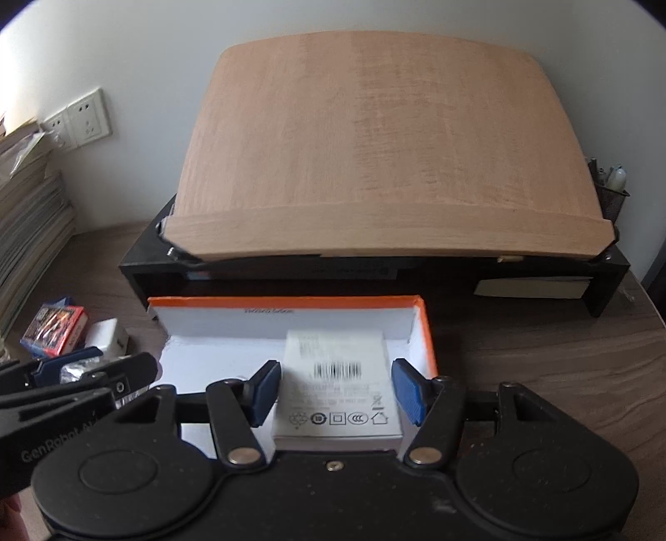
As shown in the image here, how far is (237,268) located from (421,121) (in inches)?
7.54

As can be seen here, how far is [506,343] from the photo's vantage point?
0.240 m

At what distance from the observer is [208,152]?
0.239m

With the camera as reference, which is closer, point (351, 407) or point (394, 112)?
point (351, 407)

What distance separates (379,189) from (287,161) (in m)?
0.076

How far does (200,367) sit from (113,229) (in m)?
0.387

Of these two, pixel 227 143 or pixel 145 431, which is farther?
pixel 227 143

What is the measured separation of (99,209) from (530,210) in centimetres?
63.0

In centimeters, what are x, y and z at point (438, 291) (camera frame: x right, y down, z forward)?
(9.9, 0.0, 28.7)

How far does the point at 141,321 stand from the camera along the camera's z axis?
0.282 metres

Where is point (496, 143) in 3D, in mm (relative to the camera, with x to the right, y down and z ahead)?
(139, -128, 220)

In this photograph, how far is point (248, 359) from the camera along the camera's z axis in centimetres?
24.3

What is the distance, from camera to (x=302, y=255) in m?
0.205

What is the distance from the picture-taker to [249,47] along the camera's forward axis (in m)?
0.263

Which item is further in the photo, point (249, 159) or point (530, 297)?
point (530, 297)

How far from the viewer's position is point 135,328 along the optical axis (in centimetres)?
27.6

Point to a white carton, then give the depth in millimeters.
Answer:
[337,391], 126 millimeters

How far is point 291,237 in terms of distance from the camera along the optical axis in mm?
203
